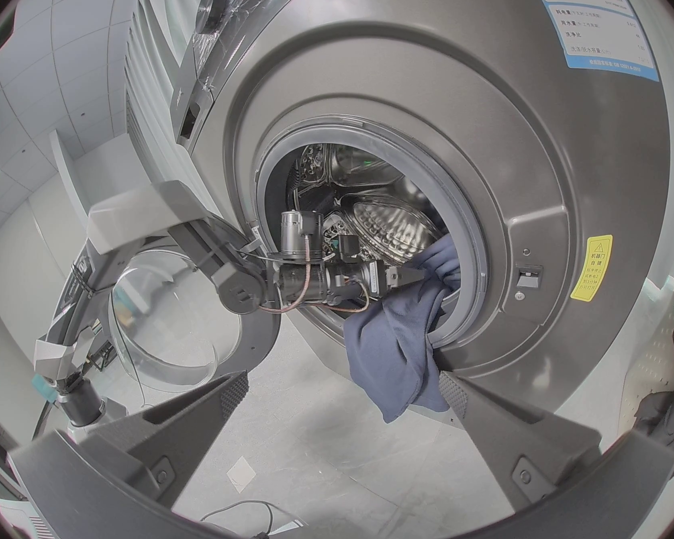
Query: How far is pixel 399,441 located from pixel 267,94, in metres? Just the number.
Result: 0.688
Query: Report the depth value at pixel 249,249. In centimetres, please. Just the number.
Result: 36.7
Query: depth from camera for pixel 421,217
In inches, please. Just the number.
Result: 18.4
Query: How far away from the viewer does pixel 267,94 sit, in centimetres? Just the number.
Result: 16.5
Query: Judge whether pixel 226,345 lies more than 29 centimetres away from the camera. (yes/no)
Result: yes
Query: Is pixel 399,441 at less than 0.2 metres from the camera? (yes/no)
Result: no
